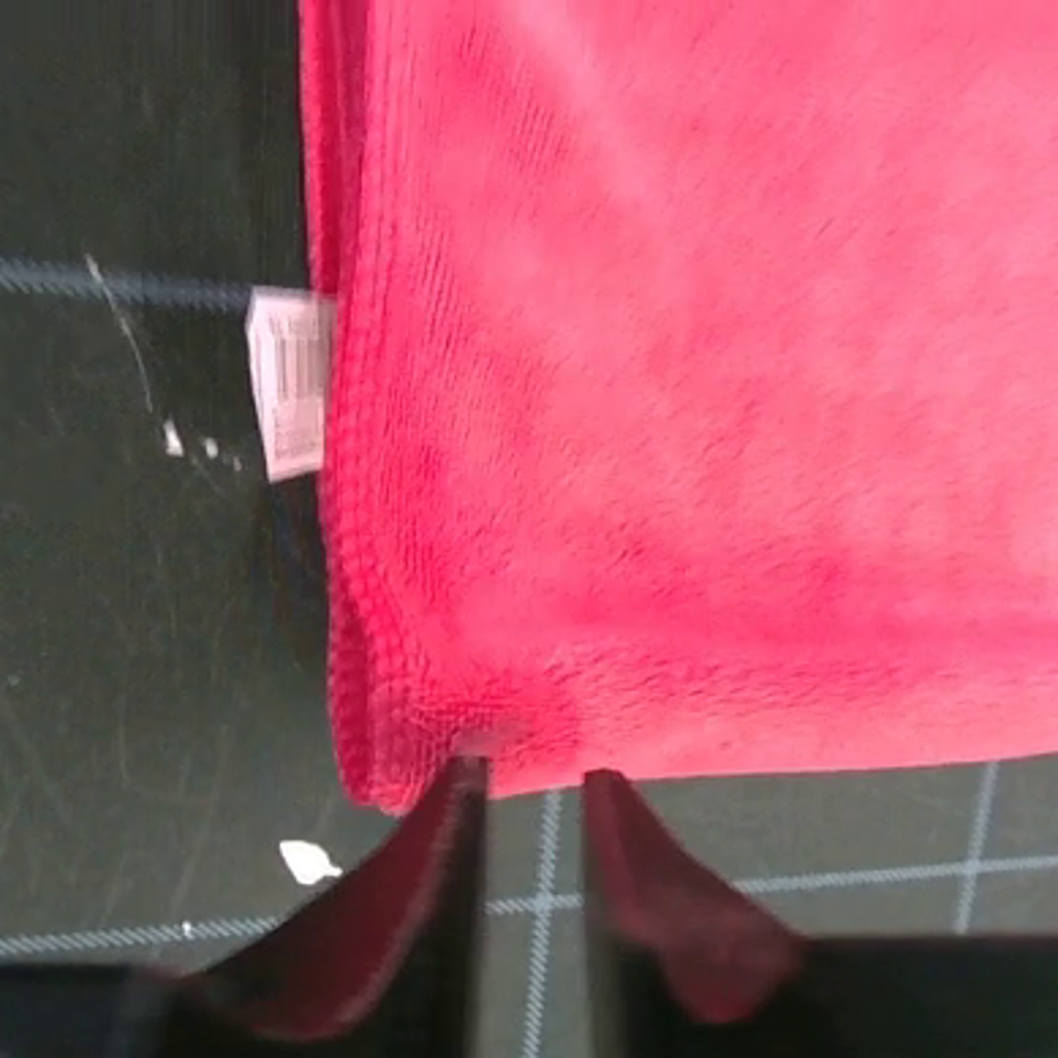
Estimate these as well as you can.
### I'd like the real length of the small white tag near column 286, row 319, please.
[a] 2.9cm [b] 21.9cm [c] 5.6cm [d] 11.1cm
[a]

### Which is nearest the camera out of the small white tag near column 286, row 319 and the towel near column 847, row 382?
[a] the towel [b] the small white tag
[b]

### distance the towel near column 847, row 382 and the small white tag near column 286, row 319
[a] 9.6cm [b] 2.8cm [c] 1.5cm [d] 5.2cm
[a]

